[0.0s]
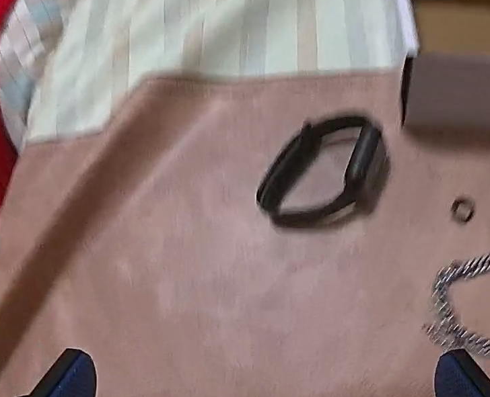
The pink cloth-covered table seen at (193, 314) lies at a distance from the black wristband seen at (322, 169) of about 11 cm.
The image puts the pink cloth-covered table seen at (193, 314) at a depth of 22 cm.
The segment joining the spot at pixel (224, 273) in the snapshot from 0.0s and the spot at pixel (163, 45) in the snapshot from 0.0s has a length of 18 cm.
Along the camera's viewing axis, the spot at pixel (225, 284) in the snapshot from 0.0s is 22 cm out.
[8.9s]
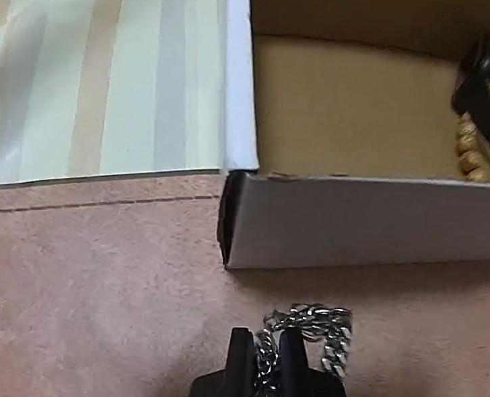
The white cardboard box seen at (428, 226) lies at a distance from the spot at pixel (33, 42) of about 18 cm.
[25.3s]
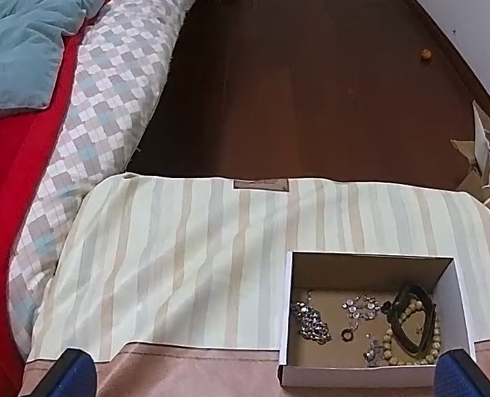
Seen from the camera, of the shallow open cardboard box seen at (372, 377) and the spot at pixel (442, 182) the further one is the spot at pixel (442, 182).
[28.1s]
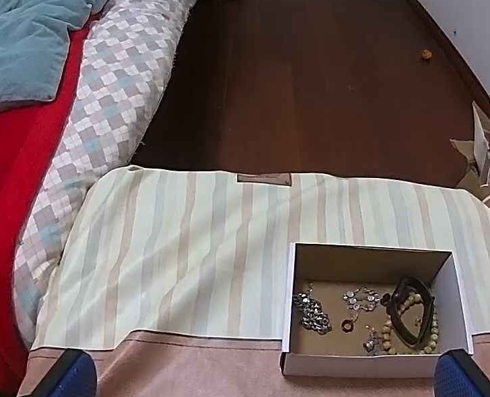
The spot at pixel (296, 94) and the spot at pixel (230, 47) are 45 cm apart.
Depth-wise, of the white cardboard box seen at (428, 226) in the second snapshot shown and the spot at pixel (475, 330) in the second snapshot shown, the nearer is the white cardboard box seen at (428, 226) in the second snapshot shown.
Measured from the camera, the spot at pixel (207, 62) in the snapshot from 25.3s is 165 cm away.
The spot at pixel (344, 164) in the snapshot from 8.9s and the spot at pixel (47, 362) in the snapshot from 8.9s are 14 cm apart.
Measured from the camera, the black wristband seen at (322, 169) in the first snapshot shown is 23 cm away.
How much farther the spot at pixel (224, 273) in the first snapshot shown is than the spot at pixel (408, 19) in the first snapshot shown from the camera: 5 cm.
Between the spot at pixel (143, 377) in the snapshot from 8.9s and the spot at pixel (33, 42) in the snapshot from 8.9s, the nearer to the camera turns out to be the spot at pixel (143, 377) in the snapshot from 8.9s.
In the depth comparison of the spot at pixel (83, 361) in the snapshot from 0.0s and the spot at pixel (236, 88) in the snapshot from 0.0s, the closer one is the spot at pixel (83, 361) in the snapshot from 0.0s.
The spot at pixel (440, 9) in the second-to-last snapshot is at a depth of 167 cm.
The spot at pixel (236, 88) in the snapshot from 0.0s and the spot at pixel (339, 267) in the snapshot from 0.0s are 14 cm apart.
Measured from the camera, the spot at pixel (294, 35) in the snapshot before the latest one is 179 cm away.
